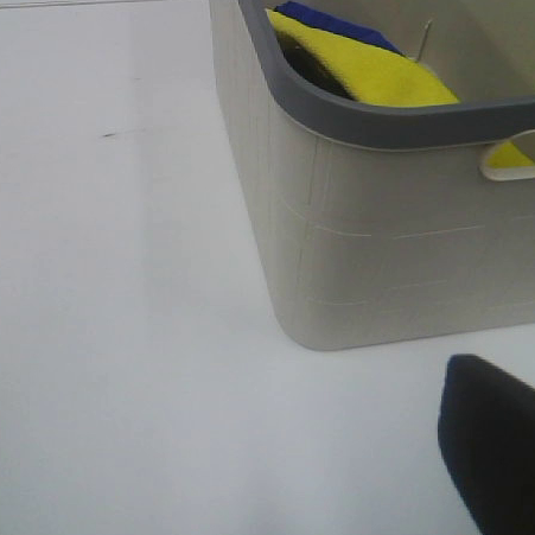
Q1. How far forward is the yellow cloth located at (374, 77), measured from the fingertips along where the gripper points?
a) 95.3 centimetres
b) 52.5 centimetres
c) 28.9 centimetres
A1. c) 28.9 centimetres

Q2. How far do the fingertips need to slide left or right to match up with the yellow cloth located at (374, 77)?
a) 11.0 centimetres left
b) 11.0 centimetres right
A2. b) 11.0 centimetres right

